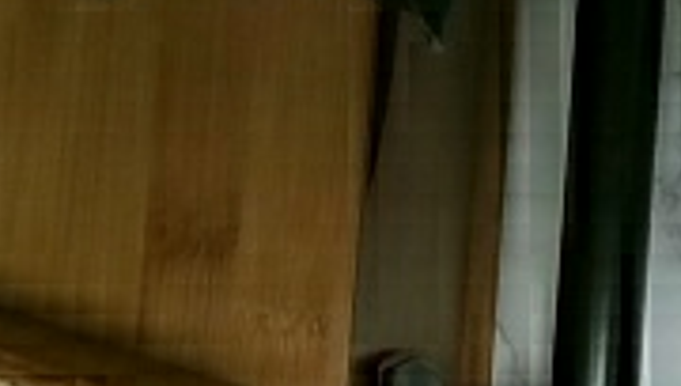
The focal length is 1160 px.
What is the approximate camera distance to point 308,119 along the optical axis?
25.2 cm

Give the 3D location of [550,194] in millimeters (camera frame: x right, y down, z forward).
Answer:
(65, 0, 360)

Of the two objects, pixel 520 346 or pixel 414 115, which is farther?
pixel 520 346

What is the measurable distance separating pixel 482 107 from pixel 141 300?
13.1 cm

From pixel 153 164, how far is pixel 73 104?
2.5 cm

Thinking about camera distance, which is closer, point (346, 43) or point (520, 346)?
point (346, 43)

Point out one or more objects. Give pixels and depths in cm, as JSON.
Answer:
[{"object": "long black metal bar handle", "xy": [611, 210], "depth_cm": 26.9}]

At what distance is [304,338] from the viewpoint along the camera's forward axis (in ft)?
0.80

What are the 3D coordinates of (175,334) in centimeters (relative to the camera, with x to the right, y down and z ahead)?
(-3.5, 3.1, 25.6)

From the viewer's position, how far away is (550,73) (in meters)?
0.37

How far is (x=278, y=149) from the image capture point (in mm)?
253

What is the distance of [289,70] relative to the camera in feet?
0.84

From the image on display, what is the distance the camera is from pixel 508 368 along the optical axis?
35.5 centimetres

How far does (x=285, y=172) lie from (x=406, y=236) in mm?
43

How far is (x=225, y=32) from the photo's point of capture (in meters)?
0.26

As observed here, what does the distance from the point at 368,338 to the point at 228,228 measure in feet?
0.12

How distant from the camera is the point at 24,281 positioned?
0.27 meters

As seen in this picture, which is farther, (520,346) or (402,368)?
(520,346)
